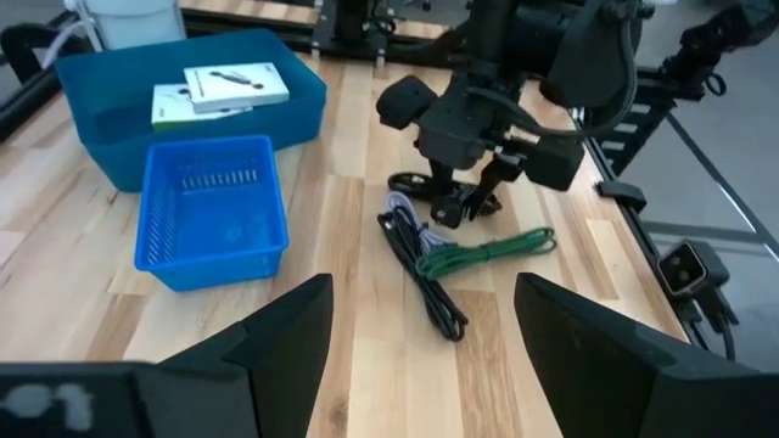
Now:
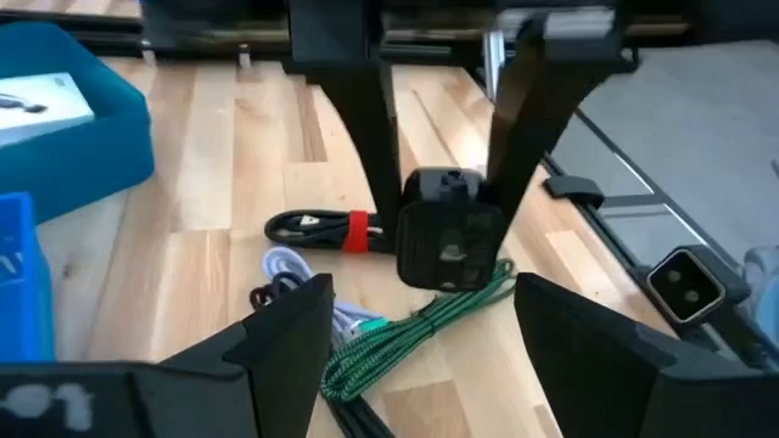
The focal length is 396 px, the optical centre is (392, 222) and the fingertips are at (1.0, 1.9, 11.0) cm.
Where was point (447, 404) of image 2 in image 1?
[488, 303]
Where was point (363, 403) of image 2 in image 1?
[437, 284]
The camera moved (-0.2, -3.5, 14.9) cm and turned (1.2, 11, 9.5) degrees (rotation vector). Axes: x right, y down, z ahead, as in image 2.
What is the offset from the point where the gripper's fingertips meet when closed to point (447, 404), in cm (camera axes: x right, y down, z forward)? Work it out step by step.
In image 1: (488, 303)
Lens distortion: small
Corrected for the turn = (488, 303) rotated by (-1.2, -11, -9.5) degrees = (423, 299)
Shift in y = 299 − 404 = -105 px
Pixels from centre = 299 − 222 = 77 px
Depth = (focal length × move down − pixels from centre × move ahead) ÷ shift = (396 × (-3.5) − 77 × 14.9) ÷ (-105) = (-1386 − 1147.3) ÷ (-105) = -2533.3 ÷ (-105) = 24.1 cm
Right of the camera = (x − centre x) × depth ÷ focal length = (447 − 392) × 24.1 ÷ 396 = 3.3 cm
Down from the camera = (y − centre y) × depth ÷ focal length = (404 − 222) × 24.1 ÷ 396 = 11.1 cm
From the fingertips = (right, down, depth) − fingertips = (3.3, 11.1, 24.1) − (1.0, 1.9, 11.0) = (2.3, 9.2, 13.1) cm
Between the fingers? no
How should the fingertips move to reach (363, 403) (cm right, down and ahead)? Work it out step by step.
In image 1: (437, 284)
Lens distortion: small
Corrected for the turn = (437, 284) rotated by (-1.2, -11, -9.5) degrees = (371, 290)
Shift in y = 290 − 403 = -113 px
Pixels from centre = 290 − 222 = 68 px
Depth = (focal length × move down − pixels from centre × move ahead) ÷ shift = (396 × (-3.5) − 68 × 14.9) ÷ (-113) = (-1386 − 1013.2) ÷ (-113) = -2399.2 ÷ (-113) = 21.2 cm
Right of the camera = (x − centre x) × depth ÷ focal length = (363 − 392) × 21.2 ÷ 396 = -1.6 cm
Down from the camera = (y − centre y) × depth ÷ focal length = (403 − 222) × 21.2 ÷ 396 = 9.7 cm
From the fingertips = (right, down, depth) − fingertips = (-1.6, 9.7, 21.2) − (1.0, 1.9, 11.0) = (-2.6, 7.8, 10.2) cm
Between the fingers? no
